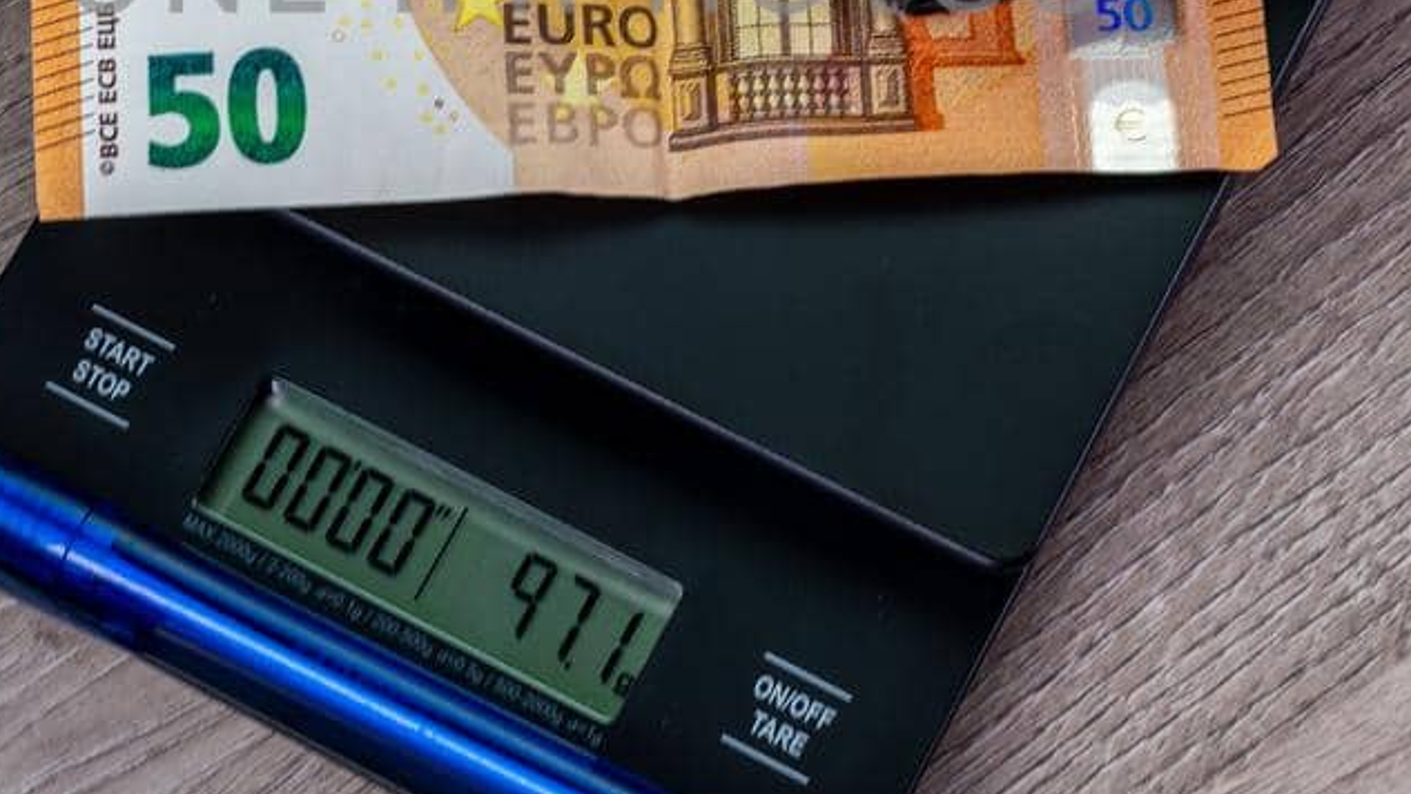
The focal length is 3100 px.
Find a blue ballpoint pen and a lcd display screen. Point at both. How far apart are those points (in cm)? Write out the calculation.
Blue ballpoint pen: pixel (344, 696), depth ~ 34.3 cm
Lcd display screen: pixel (442, 549), depth ~ 35.4 cm
Offset across the image ~ 1.8 cm
Depth offset = 35.4 - 34.3 = 1.1 cm
Total distance = sqrt(offset across the image**2 + depth offset**2) = sqrt(1.8**2 + 1.1**2) = 2.1 cm
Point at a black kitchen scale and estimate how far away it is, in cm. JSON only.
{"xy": [620, 442], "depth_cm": 35.5}
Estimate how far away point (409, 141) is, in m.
0.35
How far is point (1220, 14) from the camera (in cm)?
35.5
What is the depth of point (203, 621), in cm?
34.4
